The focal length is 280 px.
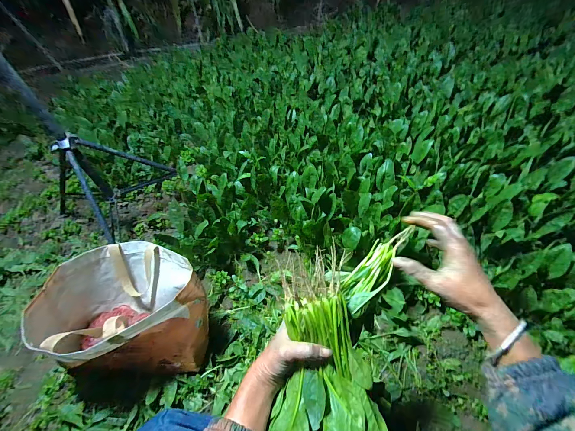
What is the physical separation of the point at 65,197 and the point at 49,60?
1762 mm

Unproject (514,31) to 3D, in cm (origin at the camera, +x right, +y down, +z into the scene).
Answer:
(121.3, -98.4, 149.0)

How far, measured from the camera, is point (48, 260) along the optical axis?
3.133 feet

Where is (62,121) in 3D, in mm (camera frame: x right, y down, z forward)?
(-945, -395, 1175)

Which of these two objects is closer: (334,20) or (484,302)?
(484,302)

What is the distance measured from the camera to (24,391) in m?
0.718

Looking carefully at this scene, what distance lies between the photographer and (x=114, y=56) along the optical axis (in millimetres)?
2107

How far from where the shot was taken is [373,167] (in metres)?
0.871

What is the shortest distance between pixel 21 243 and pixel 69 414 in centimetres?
65.8

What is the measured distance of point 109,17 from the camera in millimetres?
2023

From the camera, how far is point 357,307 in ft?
1.309

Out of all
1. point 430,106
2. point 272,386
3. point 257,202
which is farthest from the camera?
point 430,106

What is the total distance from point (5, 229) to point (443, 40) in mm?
2232

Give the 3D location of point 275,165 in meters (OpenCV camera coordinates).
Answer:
(-0.039, -0.165, 0.920)

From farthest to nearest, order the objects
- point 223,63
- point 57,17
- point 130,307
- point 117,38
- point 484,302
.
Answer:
point 117,38, point 57,17, point 223,63, point 130,307, point 484,302

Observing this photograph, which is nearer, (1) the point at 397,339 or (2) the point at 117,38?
(1) the point at 397,339

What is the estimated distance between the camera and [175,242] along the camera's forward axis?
32.17 inches

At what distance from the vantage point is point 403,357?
28.17 inches

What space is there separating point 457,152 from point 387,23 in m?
1.381

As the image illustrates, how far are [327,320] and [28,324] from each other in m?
0.684

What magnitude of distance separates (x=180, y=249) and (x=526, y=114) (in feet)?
4.148

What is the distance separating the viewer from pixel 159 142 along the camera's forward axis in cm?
116.1

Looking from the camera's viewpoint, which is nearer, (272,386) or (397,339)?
(272,386)
